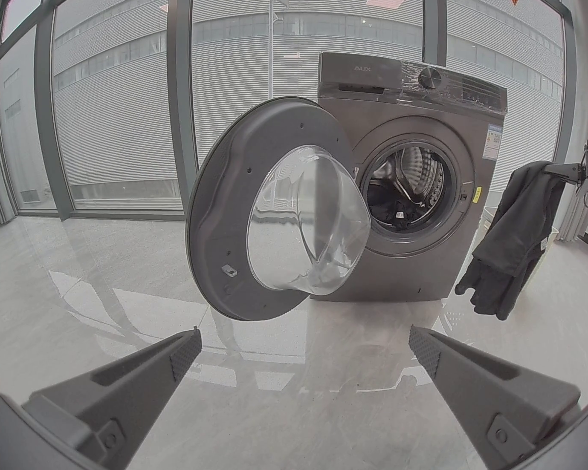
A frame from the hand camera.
Q: Depth comparison between the surface at (242, 28) and the surface at (425, 295): which is farther?
A: the surface at (242, 28)
Q: Estimate the distance from the camera to the surface at (227, 99). Don't use digits.
A: one thousand one hundred eighty-seven millimetres
Q: How much farther off is the surface at (222, 123) than the surface at (230, 373)? Don't use digits.
A: six hundred sixty-eight millimetres
Q: The surface at (222, 123) to the surface at (242, 28), how far? Don't use digits.
A: six hundred two millimetres
Q: Tell me how far into the scene the surface at (190, 139) sits, measured from the camera. Don't use digits.
A: one thousand two hundred sixty millimetres
Q: What distance is the surface at (157, 172) from the camera at? Don't use digits.
A: one thousand four hundred twenty-three millimetres
Q: Quick check: how far is the surface at (230, 373) from the surface at (157, 172)? Don't use digits.
A: one thousand four hundred forty millimetres
